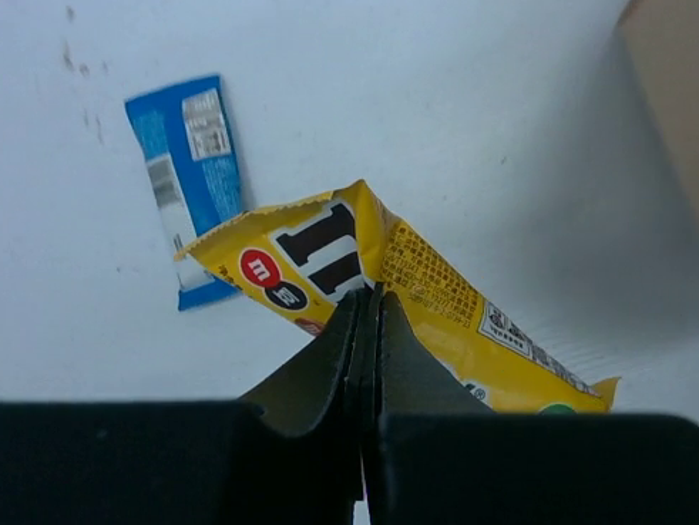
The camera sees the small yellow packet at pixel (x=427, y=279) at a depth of 6 in.
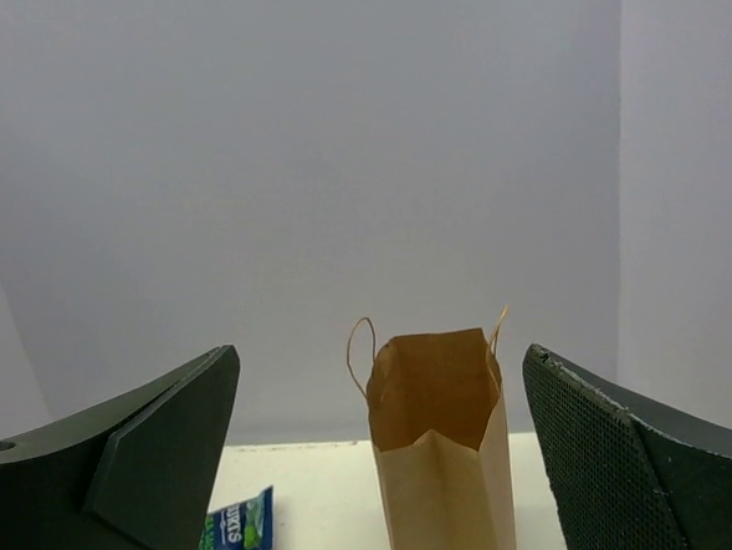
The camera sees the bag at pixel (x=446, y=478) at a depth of 18 in.
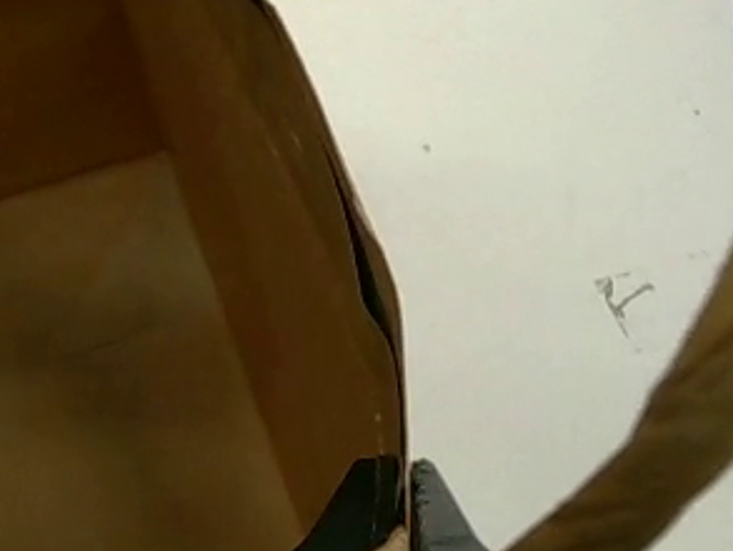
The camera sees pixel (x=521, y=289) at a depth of 20 in.
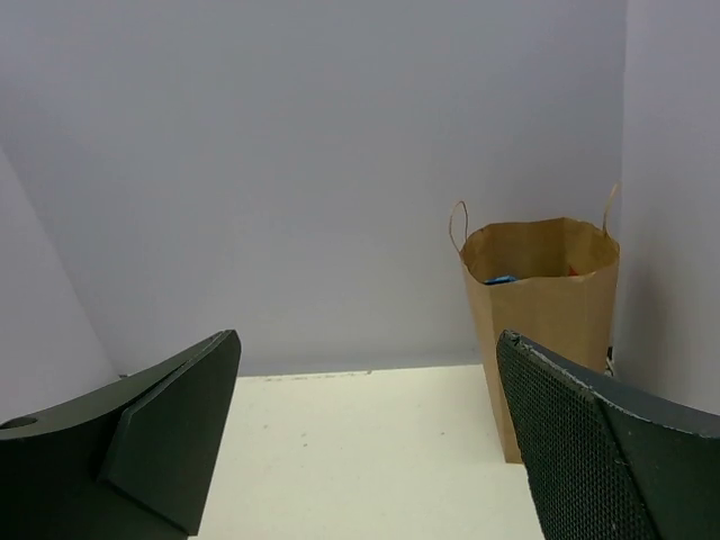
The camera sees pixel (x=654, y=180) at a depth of 25 in.
